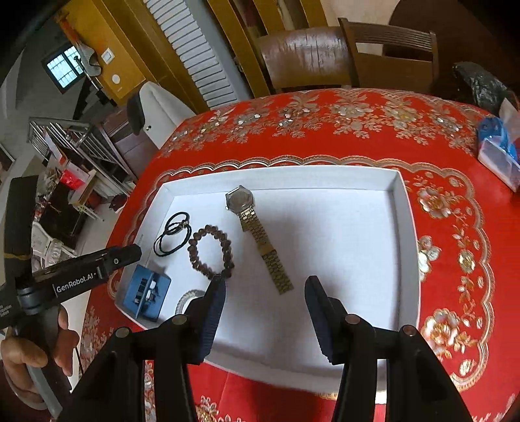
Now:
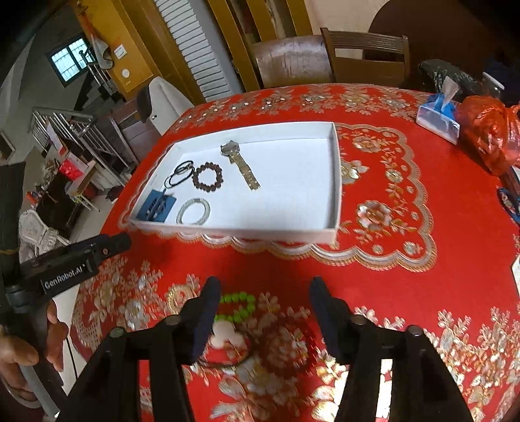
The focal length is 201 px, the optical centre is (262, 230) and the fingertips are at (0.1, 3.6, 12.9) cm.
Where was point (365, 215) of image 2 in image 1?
[431, 335]
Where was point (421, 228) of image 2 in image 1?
[481, 338]
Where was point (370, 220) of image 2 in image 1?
[435, 341]
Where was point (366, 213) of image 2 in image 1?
[433, 330]
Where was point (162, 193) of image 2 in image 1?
[151, 269]
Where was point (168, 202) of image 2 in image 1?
[161, 285]
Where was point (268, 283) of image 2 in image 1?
out of view
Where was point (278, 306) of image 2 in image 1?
out of view
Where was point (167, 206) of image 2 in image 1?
[160, 292]
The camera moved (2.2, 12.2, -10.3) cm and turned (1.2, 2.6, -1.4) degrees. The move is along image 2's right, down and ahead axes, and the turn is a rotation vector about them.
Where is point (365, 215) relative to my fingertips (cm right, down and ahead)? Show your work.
In image 1: (431, 335)
Lens distortion: too large to triangulate
Depth by eye ≈ 22.4 cm
Right of the camera ≈ 12.7 cm
Down from the camera ≈ -1.9 cm
Offset = (right, down, depth) − fingertips = (12.7, -1.9, 22.4) − (0.1, 3.6, 12.9) = (12.6, -5.5, 9.5) cm
If I closed now, would that point be between the fingertips? no
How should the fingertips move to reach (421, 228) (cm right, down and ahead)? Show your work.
In image 1: (481, 338)
Lens distortion: too large to triangulate
Depth by eye ≈ 19.2 cm
Right of the camera ≈ 19.7 cm
Down from the camera ≈ -0.3 cm
Offset = (right, down, depth) − fingertips = (19.7, -0.3, 19.2) − (0.1, 3.6, 12.9) = (19.6, -3.9, 6.3) cm
If I closed now, would that point be between the fingertips? no
